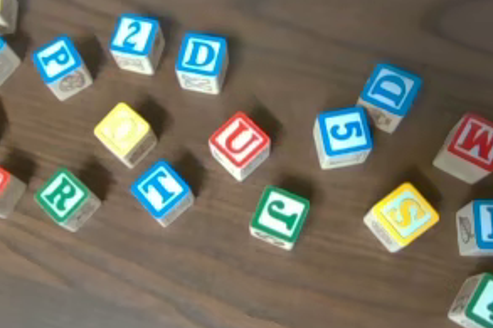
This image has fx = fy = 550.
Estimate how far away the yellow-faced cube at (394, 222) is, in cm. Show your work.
Actual size ≈ 3.6 cm
Edges: (377, 236), (425, 198)
Size in pixels = √((425 - 377)² + (236 - 198)²) = 61 px
Distance from the camera = focal length × actual size / size in pixels = 550 × 3.6 / 61 = 32.5 cm
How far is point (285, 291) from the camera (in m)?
0.363
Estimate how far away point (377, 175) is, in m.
0.370
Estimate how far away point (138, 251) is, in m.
0.386
